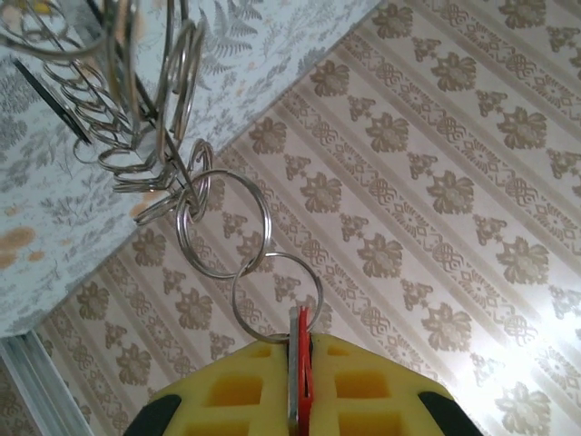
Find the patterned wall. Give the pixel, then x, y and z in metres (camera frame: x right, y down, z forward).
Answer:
(436, 182), at (0.217, -0.054, 0.535)

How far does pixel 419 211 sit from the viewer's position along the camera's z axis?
0.53 m

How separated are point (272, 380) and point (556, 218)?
0.57 meters

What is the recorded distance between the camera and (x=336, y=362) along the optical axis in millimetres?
73

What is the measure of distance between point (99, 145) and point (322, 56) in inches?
14.44

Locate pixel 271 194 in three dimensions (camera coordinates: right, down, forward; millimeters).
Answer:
(-35, -38, 584)

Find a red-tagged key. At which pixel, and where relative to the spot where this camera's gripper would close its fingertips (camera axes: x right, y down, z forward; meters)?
(302, 350), offset (0.001, -0.008, -0.020)

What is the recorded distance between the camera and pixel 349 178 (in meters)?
0.56

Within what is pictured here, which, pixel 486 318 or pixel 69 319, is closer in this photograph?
pixel 486 318

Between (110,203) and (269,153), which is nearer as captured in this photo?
(110,203)

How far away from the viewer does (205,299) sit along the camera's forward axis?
0.58m

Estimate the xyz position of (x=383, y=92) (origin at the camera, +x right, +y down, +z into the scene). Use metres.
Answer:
(0.146, -0.203, 0.572)

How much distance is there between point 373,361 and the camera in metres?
0.07

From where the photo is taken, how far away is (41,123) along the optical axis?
0.33 m

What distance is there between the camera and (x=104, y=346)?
1.981 feet

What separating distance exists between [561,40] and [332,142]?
0.37 m

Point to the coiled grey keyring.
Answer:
[109,91]

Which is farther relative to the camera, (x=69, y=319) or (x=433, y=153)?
(x=69, y=319)

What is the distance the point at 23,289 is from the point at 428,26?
0.74 m

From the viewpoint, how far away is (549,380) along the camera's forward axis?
46.7 cm
